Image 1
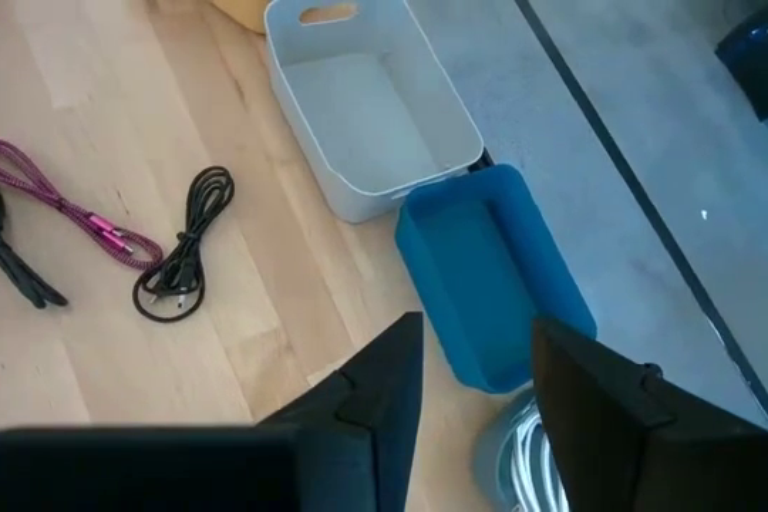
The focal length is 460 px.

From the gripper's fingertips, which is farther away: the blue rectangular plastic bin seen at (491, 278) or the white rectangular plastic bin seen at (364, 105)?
white rectangular plastic bin

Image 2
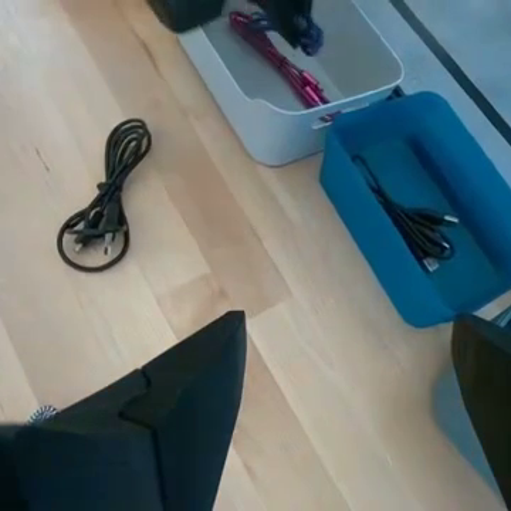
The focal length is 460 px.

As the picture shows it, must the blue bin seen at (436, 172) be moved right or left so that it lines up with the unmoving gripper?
left

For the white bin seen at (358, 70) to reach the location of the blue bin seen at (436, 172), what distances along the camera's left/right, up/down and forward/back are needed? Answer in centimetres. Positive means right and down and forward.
[7.6, 9.6, 0.9]

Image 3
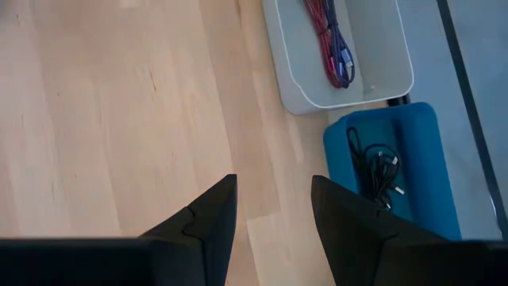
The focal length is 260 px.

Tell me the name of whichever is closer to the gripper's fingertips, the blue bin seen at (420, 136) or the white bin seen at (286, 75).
white bin

